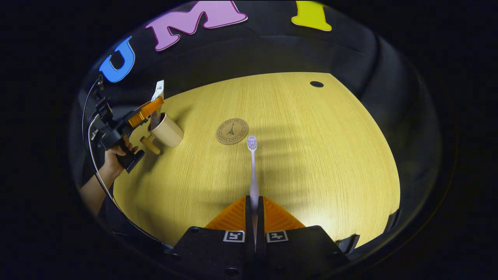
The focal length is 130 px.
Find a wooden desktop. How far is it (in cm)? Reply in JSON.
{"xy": [311, 155], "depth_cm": 24.3}
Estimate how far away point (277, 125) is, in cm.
30.8
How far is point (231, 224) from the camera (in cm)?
8.4
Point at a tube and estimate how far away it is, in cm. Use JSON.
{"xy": [157, 90], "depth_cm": 22.6}
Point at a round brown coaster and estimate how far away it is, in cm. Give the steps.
Pixel: (232, 131)
Endpoints: (216, 131), (248, 131)
Apparent size = 248 - 216 = 32 px
Physical size ~ 8.7 cm
Distance from the camera = focal length * physical size / apparent size = 130 * 8.7 / 32 = 35.3 cm
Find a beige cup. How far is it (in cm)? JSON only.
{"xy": [166, 131], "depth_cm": 29.3}
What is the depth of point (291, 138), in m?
0.277
